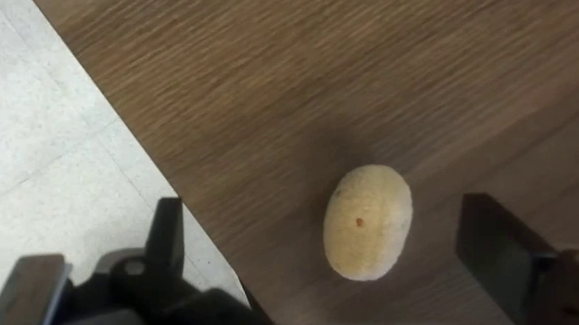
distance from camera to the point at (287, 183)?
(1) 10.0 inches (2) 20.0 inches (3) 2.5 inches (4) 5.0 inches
(1) 10.0 inches
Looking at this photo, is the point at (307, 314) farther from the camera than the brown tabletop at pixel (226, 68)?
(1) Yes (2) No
(1) Yes
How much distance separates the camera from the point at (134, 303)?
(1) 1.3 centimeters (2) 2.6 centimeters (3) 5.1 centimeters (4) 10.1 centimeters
(4) 10.1 centimeters
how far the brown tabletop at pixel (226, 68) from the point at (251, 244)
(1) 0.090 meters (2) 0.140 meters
(1) 0.090 meters
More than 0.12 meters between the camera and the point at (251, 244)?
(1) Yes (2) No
(1) Yes
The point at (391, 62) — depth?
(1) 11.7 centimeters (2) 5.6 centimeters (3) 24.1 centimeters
(3) 24.1 centimeters
